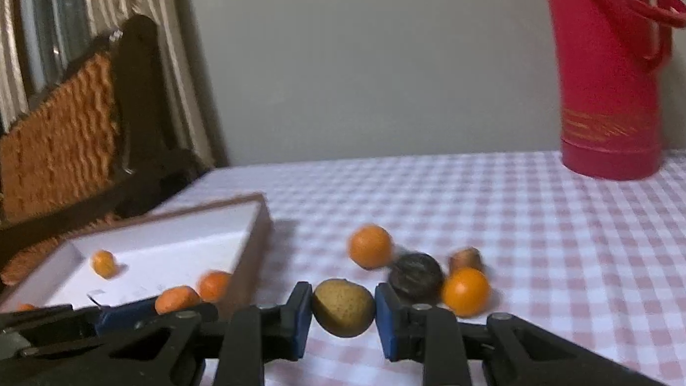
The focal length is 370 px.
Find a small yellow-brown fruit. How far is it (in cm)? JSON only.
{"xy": [343, 306], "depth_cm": 13.0}
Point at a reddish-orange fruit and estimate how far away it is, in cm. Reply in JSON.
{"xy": [370, 246], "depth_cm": 30.6}
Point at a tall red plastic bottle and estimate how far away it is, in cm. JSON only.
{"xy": [612, 30], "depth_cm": 29.1}
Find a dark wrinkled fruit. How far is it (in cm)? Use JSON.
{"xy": [417, 275], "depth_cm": 25.5}
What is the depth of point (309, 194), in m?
0.523
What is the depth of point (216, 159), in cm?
84.9
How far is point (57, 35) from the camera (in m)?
1.146
